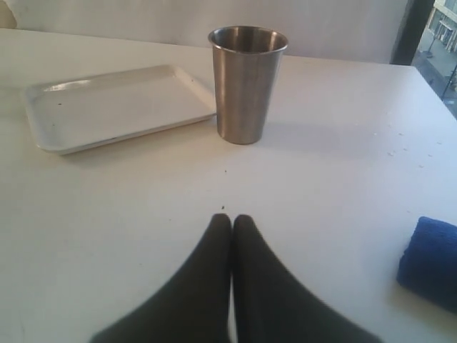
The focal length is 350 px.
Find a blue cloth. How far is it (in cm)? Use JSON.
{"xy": [427, 269], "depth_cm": 27.1}
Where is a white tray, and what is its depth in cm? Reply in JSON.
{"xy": [89, 112], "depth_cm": 50.4}
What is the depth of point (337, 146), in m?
0.465
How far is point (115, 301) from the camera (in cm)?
27.5
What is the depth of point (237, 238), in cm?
9.8
